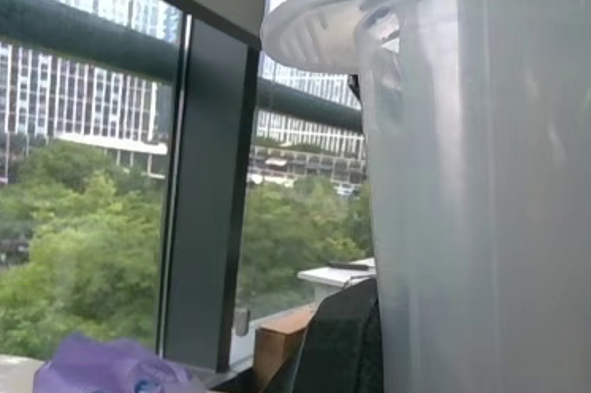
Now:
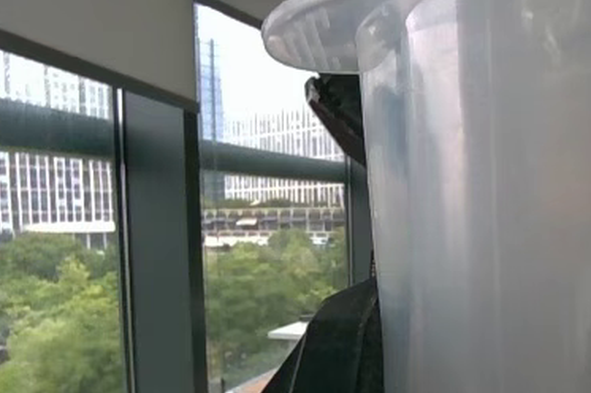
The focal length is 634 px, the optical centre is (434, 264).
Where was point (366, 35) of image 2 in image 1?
moved
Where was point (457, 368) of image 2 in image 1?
moved
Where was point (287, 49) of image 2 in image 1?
on the gripper
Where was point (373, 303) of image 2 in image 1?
on the gripper
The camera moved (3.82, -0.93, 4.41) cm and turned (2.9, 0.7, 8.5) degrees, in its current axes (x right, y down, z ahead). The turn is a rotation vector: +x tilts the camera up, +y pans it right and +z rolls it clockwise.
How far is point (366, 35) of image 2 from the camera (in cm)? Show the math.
Match in image 1: it moved, so can't triangulate
Estimated depth: about 8.5 cm
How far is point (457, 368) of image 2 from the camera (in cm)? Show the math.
Match in image 1: it moved, so can't triangulate
Estimated depth: about 7.7 cm
